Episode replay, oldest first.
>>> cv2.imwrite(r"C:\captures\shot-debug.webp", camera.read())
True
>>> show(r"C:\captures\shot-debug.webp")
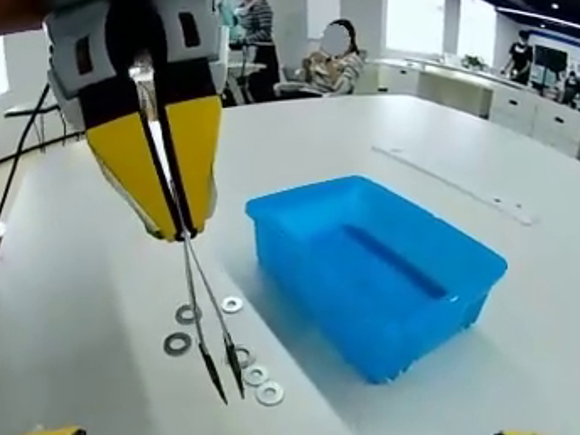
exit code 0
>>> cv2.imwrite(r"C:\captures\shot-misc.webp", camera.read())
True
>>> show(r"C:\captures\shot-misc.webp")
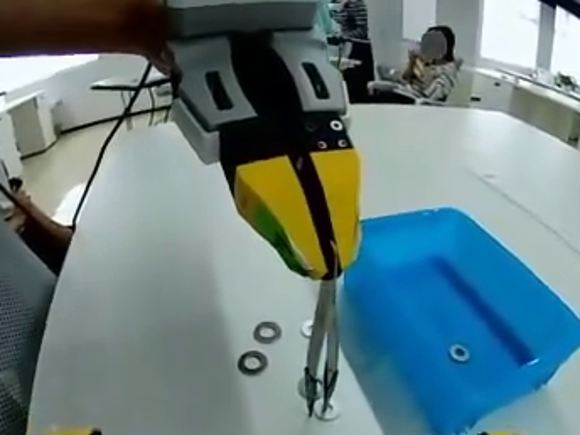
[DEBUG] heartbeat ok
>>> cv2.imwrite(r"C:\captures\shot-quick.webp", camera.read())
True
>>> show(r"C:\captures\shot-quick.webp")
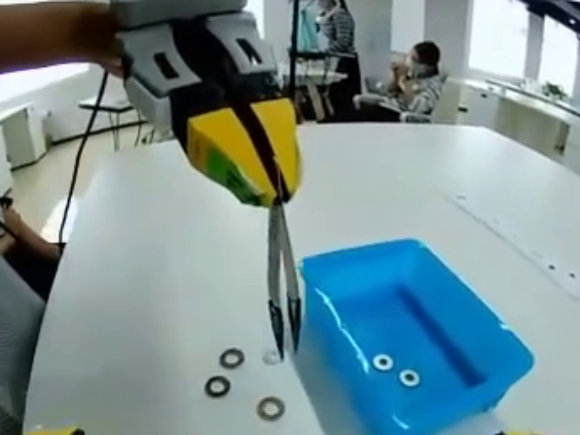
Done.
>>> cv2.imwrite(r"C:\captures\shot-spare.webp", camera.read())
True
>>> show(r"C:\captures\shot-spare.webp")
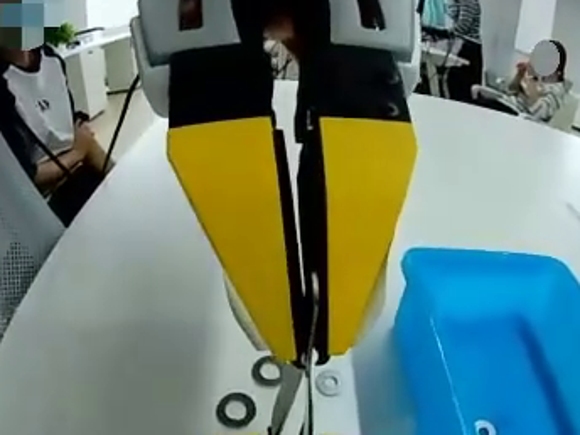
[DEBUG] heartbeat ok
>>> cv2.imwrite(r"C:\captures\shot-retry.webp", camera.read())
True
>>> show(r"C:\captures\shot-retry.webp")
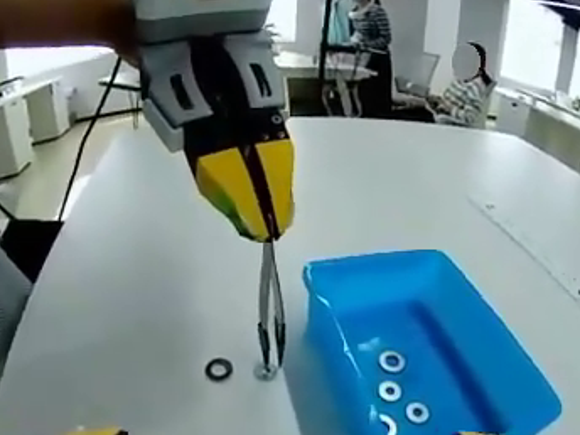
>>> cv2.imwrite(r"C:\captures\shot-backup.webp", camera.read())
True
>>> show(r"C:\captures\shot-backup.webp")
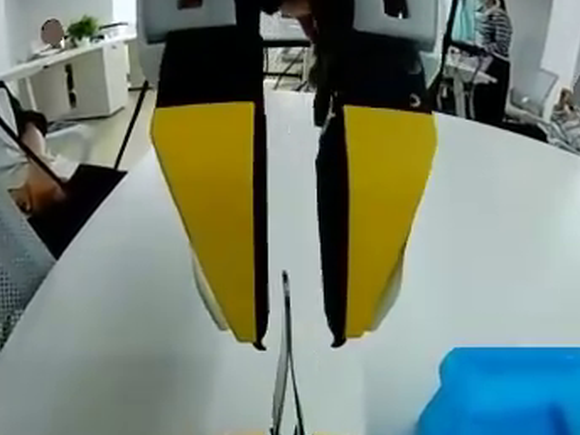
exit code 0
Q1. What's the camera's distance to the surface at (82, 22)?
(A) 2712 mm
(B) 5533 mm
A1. (A) 2712 mm

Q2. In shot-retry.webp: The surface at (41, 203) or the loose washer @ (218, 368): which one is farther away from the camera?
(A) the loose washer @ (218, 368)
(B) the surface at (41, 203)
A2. (B) the surface at (41, 203)

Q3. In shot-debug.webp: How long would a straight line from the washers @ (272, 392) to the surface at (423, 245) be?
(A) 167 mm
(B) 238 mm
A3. (A) 167 mm

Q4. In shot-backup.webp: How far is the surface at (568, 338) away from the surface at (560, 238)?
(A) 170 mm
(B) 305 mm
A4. (A) 170 mm

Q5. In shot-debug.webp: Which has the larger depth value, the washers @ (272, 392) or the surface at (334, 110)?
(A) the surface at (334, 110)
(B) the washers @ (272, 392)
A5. (A) the surface at (334, 110)

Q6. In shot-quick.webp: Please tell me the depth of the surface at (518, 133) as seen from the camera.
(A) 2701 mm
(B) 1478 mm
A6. (A) 2701 mm

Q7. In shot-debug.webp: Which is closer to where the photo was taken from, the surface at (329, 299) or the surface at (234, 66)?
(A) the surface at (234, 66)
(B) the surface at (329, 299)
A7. (B) the surface at (329, 299)

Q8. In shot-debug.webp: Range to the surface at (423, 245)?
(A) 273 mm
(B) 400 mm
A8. (A) 273 mm

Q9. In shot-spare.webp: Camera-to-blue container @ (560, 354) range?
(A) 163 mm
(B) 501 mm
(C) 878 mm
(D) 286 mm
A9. (A) 163 mm

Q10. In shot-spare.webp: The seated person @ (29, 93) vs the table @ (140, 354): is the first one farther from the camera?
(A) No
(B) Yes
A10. (B) Yes

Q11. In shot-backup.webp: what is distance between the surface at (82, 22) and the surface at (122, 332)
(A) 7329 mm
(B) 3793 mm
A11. (B) 3793 mm

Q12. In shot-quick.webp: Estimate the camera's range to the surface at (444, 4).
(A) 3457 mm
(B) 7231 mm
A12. (A) 3457 mm

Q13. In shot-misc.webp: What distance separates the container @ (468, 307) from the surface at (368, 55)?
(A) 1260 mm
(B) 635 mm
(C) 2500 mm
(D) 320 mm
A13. (C) 2500 mm

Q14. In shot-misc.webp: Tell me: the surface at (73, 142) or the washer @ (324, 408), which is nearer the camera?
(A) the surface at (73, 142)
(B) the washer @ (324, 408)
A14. (B) the washer @ (324, 408)

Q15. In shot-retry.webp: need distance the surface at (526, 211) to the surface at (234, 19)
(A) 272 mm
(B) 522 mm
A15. (B) 522 mm

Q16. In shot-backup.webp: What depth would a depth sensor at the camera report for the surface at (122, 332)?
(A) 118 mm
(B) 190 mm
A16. (B) 190 mm

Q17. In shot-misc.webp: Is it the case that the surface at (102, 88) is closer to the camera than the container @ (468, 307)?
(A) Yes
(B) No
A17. (B) No

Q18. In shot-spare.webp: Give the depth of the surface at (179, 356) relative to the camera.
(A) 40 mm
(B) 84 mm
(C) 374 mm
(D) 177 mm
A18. (D) 177 mm

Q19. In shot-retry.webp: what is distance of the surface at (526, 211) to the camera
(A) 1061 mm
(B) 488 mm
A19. (B) 488 mm

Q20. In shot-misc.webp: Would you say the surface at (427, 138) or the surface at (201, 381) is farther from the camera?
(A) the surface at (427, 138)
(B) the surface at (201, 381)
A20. (A) the surface at (427, 138)

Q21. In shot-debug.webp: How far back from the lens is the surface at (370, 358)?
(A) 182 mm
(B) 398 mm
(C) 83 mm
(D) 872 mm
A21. (A) 182 mm

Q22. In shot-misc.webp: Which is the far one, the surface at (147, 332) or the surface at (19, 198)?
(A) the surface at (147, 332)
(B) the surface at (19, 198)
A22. (B) the surface at (19, 198)

